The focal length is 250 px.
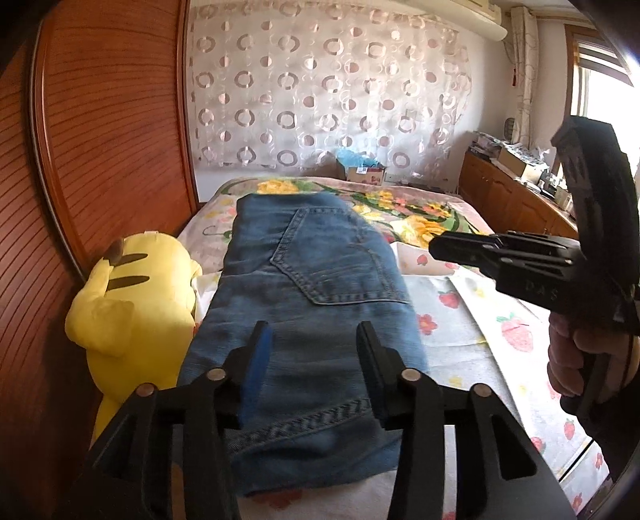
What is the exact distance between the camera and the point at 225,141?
5.242 ft

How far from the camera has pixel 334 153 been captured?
66.86 inches

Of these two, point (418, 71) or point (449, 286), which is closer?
point (449, 286)

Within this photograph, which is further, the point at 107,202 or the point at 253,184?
the point at 253,184

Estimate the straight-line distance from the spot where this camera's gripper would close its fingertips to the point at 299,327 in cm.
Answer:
4.3

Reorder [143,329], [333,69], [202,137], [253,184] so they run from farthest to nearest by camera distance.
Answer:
[202,137] → [333,69] → [253,184] → [143,329]

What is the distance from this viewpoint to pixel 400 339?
6.41 inches

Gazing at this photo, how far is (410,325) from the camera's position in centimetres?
17.7

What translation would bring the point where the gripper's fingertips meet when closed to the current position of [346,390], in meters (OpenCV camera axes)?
(0.019, 0.036, 0.001)

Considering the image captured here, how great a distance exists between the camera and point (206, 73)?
48.41 inches

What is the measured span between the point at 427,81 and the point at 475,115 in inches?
19.80

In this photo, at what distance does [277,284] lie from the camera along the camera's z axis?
0.206m

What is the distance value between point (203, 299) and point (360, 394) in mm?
447

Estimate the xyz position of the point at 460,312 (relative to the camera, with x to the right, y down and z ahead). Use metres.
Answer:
(0.196, 0.059, 0.288)

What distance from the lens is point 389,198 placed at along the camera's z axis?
1137 mm

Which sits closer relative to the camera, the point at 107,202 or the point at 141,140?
the point at 107,202

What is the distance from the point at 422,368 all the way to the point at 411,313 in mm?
52

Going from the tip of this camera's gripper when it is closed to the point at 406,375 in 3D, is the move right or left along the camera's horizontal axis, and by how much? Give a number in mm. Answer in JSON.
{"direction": "right", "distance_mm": 31}

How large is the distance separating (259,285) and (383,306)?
0.105m

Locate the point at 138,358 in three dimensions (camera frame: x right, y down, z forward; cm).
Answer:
(-26.4, 13.4, 28.4)

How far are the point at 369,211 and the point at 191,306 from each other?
2.664 feet

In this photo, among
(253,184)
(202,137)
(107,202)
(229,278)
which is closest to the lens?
(229,278)

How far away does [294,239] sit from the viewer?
0.249 metres

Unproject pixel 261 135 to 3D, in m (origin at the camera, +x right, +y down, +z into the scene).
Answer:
(-0.388, -0.972, 1.587)

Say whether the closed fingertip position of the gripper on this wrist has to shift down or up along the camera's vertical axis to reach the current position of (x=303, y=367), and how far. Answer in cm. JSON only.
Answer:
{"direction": "down", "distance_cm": 2.6}

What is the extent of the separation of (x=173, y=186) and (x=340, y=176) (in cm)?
120.4

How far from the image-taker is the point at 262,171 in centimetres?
175.9
